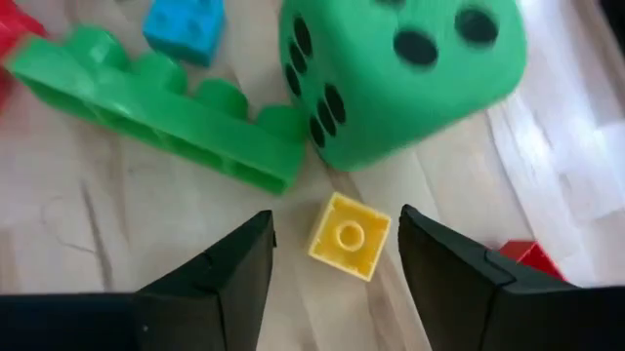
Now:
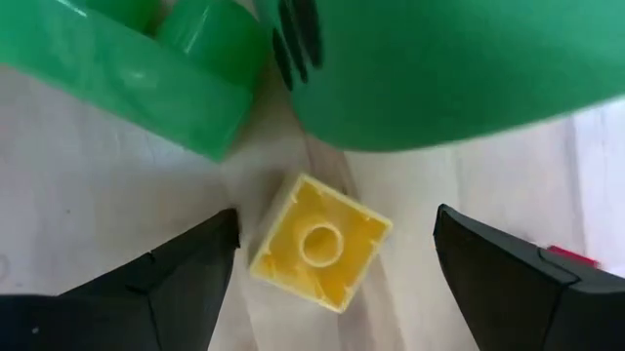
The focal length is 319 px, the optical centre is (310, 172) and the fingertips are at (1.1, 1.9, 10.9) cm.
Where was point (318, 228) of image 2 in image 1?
[347, 226]
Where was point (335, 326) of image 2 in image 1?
[367, 309]
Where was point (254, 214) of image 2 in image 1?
[303, 230]
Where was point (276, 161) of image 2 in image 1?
[315, 196]
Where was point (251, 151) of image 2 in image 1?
[299, 191]
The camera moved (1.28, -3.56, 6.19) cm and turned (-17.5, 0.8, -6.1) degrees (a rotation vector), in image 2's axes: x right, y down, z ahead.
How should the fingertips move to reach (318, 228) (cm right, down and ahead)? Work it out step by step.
Same point in image 1: (347, 226)
Lens distortion: small
With the camera's turn undone = (347, 226) rotated by (17.5, -0.8, 6.1) degrees = (342, 131)
Parallax in y = 131 - 228 = -97 px
Pixels from centre = 131 - 172 = -41 px
Depth = (focal length * move down - pixels from centre * move ahead) / parallax = (319 * (-3.56) - (-41) * 6.19) / (-97) = (-1135.64 - (-253.79)) / (-97) = -881.85 / (-97) = 9.1 cm
Right of the camera = (x - centre x) * depth / focal length = (318 - 310) * 9.1 / 319 = 0.2 cm
Down from the camera = (y - centre y) * depth / focal length = (228 - 172) * 9.1 / 319 = 1.6 cm
Offset = (right, down, depth) - fingertips = (0.2, 1.6, 9.1) - (1.1, 1.9, 10.9) = (-0.9, -0.3, -1.8) cm
Would closing now pinch that exact spot? yes
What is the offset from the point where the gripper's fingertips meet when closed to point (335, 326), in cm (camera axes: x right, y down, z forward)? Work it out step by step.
Same point in image 1: (367, 309)
Lens distortion: small
With the camera's turn undone = (367, 309) rotated by (17.5, -0.8, 6.1) degrees = (349, 209)
Parallax in y = 209 - 326 = -117 px
Pixels from centre = 209 - 172 = 37 px
Depth = (focal length * move down - pixels from centre * move ahead) / parallax = (319 * (-3.56) - 37 * 6.19) / (-117) = (-1135.64 - 229.03) / (-117) = -1364.67 / (-117) = 11.7 cm
Right of the camera = (x - centre x) * depth / focal length = (335 - 310) * 11.7 / 319 = 0.9 cm
Down from the camera = (y - centre y) * depth / focal length = (326 - 172) * 11.7 / 319 = 5.6 cm
Offset = (right, down, depth) - fingertips = (0.9, 5.6, 11.7) - (1.1, 1.9, 10.9) = (-0.2, 3.7, 0.8) cm
Would closing now pinch that exact spot? no
